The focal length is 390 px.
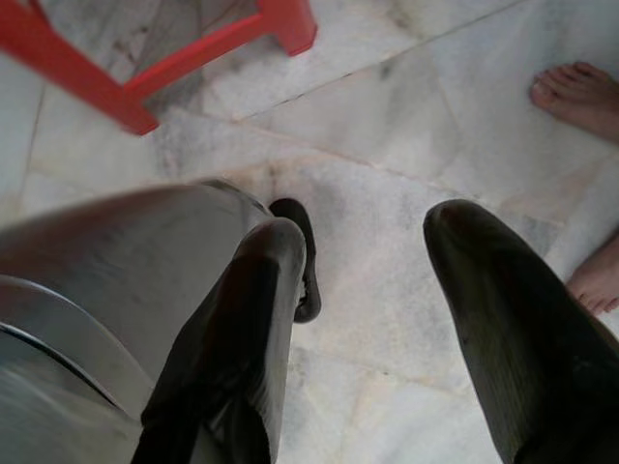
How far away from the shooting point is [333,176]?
0.617 m

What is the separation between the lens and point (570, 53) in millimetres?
586

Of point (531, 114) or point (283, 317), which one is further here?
point (531, 114)

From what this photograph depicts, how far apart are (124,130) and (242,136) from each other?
7.62 inches

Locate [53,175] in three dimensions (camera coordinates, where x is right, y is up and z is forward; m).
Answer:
(-0.423, 0.087, 0.639)

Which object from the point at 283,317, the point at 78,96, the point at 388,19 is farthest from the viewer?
the point at 388,19

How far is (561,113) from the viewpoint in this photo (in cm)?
58.4

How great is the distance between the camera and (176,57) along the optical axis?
50.8 centimetres

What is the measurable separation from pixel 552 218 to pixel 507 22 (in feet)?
1.014

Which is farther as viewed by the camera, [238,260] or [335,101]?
[335,101]

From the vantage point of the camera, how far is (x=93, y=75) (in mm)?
455

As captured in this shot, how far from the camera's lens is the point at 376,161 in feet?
2.007

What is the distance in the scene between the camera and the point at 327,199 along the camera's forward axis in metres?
0.621

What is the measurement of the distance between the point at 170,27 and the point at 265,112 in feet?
0.621

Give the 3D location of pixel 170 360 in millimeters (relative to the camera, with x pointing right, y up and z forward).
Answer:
(-22, -21, 62)

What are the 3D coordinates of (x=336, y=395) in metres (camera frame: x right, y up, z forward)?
(0.044, -0.285, 0.662)

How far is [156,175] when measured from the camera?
633mm

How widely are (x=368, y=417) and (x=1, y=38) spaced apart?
2.274 ft

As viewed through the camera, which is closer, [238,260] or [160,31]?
[238,260]

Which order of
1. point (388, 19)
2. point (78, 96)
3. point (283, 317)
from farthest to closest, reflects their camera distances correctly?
point (388, 19) > point (78, 96) > point (283, 317)

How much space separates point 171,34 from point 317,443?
70.9 cm

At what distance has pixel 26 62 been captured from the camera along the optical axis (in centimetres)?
39.4

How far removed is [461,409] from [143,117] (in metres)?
0.704
